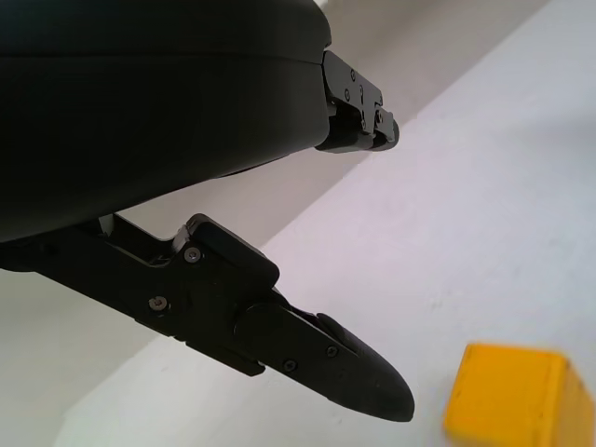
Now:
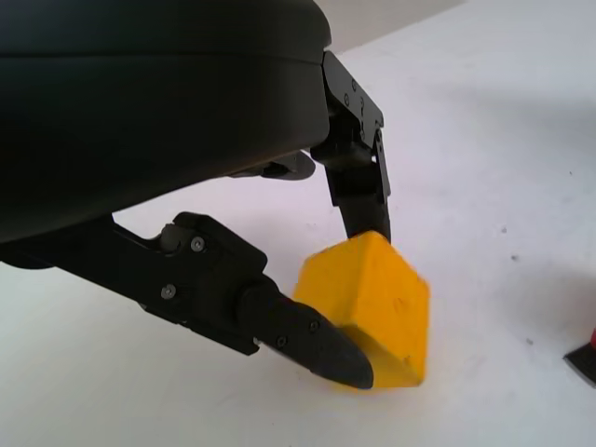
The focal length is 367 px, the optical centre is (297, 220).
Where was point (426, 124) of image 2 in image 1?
[507, 178]
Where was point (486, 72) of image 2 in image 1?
[551, 107]
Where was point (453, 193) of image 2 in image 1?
[561, 243]
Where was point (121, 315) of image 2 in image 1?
[276, 432]
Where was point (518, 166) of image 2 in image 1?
out of view
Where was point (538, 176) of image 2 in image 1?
out of view
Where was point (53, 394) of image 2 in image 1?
out of view
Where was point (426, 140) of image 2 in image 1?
[511, 195]
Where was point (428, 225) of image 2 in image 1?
[545, 284]
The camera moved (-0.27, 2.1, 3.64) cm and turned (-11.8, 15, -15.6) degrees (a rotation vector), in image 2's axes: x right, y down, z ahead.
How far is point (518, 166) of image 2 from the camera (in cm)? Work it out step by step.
In image 1: out of view, so can't triangulate
Depth ≈ 29.1 cm
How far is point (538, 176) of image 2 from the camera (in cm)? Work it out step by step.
In image 1: out of view, so can't triangulate
Depth ≈ 27.7 cm
